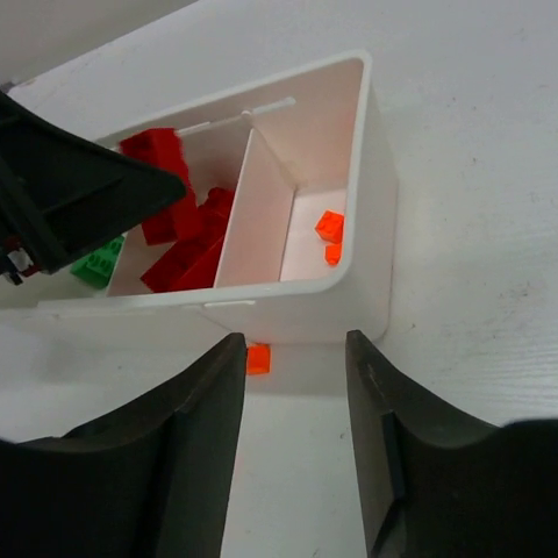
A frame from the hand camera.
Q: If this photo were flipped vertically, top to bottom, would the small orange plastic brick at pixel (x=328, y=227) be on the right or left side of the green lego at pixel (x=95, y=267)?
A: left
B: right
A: B
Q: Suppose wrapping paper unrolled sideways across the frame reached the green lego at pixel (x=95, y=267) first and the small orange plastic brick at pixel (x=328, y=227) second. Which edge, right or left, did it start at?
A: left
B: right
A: A
